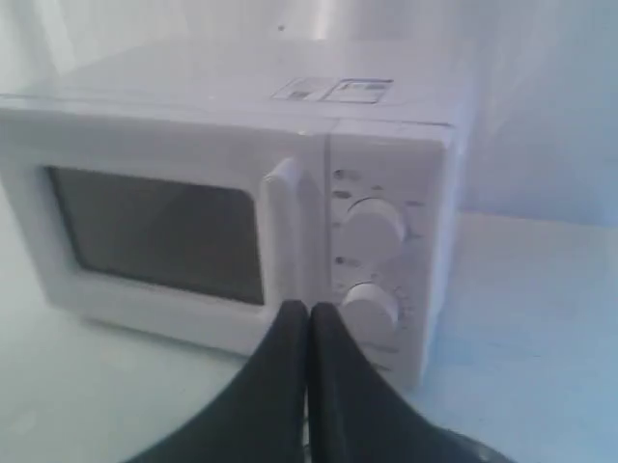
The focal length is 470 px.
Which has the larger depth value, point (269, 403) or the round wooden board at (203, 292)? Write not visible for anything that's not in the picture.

not visible

depth from camera for the red tomato at (392, 263)
[cm]
Write not visible for anything that's not in the picture.

not visible

distance the handle at (282, 231) and point (381, 383)
[cm]
Write not visible for anything that's not in the picture.

25

